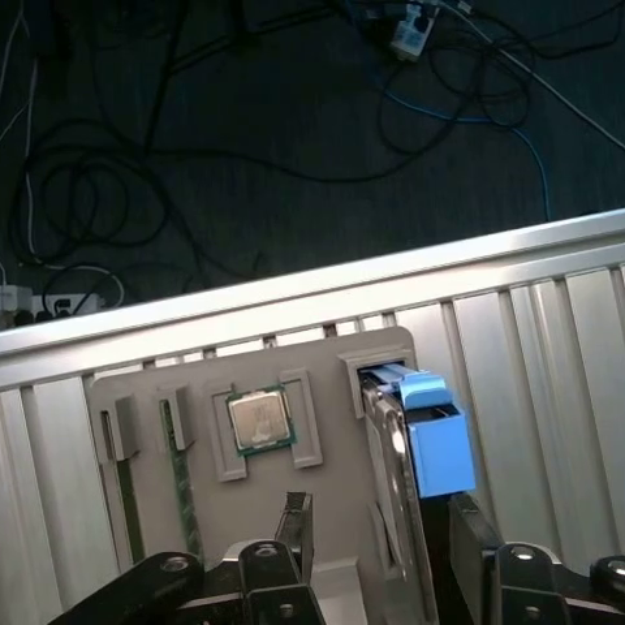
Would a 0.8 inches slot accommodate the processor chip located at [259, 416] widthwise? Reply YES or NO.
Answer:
NO
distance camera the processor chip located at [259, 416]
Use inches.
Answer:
12.5 inches
